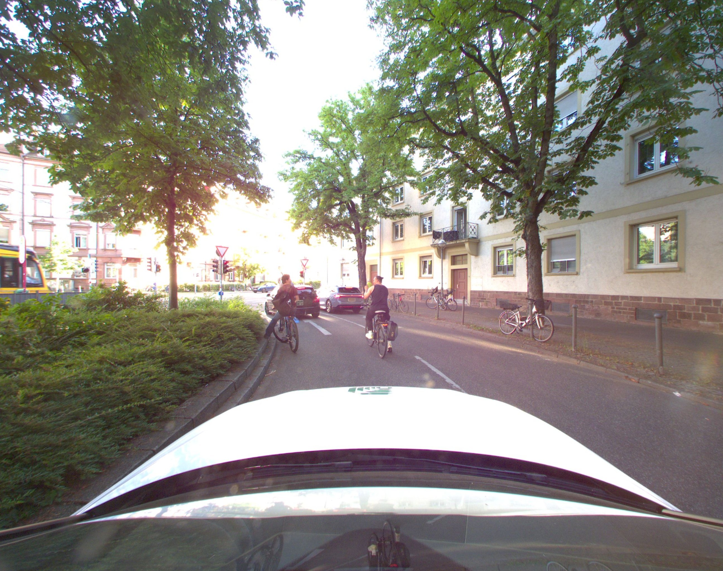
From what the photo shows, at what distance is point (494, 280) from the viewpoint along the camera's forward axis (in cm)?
1493

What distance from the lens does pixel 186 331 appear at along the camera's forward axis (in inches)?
183

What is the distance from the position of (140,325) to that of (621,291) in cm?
1402

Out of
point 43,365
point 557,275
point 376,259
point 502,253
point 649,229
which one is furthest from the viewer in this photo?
point 376,259

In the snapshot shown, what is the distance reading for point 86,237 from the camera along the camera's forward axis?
34.1 m

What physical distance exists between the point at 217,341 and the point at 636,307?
12416 millimetres

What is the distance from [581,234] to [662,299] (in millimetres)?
3455

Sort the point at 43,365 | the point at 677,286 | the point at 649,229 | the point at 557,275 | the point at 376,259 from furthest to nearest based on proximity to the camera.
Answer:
the point at 376,259 > the point at 557,275 > the point at 649,229 > the point at 677,286 > the point at 43,365

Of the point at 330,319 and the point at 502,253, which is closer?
the point at 330,319

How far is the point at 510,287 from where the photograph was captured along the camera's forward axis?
1401cm

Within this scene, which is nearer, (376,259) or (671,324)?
(671,324)

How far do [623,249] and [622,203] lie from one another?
5.29ft

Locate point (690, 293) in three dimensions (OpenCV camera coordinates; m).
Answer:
(9.37, 0.27, 7.82)

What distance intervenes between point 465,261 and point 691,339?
1219 centimetres

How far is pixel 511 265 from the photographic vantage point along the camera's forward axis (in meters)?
14.1

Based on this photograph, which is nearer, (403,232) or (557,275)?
(557,275)

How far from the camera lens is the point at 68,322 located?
4595mm

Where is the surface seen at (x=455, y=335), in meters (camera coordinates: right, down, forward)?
(2.72, 1.54, 8.24)

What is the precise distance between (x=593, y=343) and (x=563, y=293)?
576 centimetres

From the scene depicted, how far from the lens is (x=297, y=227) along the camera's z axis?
19.1 meters

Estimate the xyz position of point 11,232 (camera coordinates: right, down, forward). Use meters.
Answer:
(-41.10, -5.89, 31.34)

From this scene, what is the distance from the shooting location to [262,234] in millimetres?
58911

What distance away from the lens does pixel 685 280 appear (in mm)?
7940
